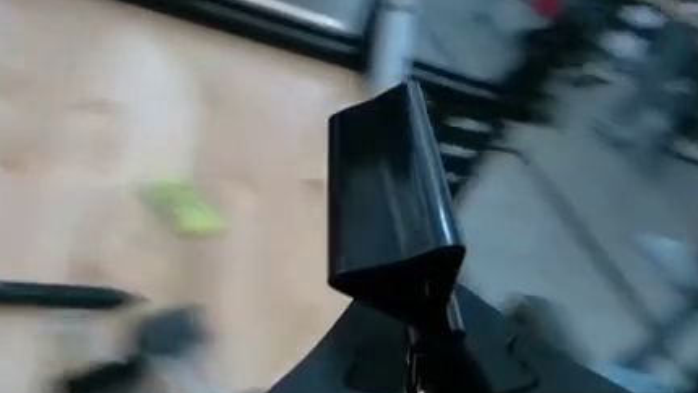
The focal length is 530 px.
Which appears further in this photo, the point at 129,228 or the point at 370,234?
the point at 129,228

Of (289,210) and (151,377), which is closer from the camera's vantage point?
(151,377)

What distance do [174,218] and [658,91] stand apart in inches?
161.32

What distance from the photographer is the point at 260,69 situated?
0.540 m

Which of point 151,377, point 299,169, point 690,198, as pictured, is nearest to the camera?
point 151,377

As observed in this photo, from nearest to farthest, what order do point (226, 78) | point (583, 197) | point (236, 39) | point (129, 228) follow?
point (129, 228)
point (226, 78)
point (236, 39)
point (583, 197)

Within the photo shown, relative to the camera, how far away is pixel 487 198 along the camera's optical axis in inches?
94.14

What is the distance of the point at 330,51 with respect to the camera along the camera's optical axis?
2.036ft

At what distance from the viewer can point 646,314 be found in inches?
83.08

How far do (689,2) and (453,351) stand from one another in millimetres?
4171

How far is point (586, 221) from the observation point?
2600 millimetres

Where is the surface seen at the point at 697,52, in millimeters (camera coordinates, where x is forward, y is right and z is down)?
(3509, 2365, -976)

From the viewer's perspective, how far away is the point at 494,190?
249.2 centimetres

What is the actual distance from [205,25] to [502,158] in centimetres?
248.9

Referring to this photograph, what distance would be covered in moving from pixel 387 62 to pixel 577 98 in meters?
4.154

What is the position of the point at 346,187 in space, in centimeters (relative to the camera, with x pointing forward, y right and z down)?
(7.3, 0.0, -0.1)

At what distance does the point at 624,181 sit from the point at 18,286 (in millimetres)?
3611

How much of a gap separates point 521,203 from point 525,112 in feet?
6.144

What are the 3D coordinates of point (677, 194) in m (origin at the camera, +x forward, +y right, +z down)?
(3.474, 2.199, -0.017)

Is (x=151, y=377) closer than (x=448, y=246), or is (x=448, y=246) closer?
(x=448, y=246)

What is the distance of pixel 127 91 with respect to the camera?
413 mm

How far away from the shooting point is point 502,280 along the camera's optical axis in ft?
6.277

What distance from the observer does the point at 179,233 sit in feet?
1.018
